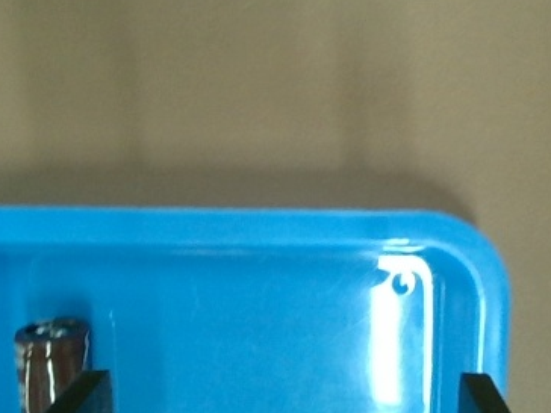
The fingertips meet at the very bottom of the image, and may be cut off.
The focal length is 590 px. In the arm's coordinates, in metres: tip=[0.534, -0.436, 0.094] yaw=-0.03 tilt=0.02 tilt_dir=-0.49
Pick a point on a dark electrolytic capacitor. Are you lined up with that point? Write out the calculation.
Dark electrolytic capacitor: at (50, 347)
Spot straight below the gripper: (295, 301)
Error right in the image ≈ -0.099 m
Error up in the image ≈ -0.009 m
Image right, in the arm's axes = (cos(yaw), sin(yaw)) = (cos(-0.03), sin(-0.03)) = (1.000, -0.030)
Image up, in the arm's axes = (-sin(yaw), cos(yaw)) = (0.030, 1.000)
Move = error right * image right + error up * image up = -0.099 * (1.000, -0.030) + (-0.009) * (0.030, 1.000) = (-0.099, -0.006) m
Target = tip + move = (0.534, -0.436) + (-0.099, -0.006) = (0.435, -0.442) m
Distance to move = sqrt((-0.099)^2 + (-0.006)^2) = 0.099 m
Lined up (within 0.02 m)? 0.099 >= 0.02, so no
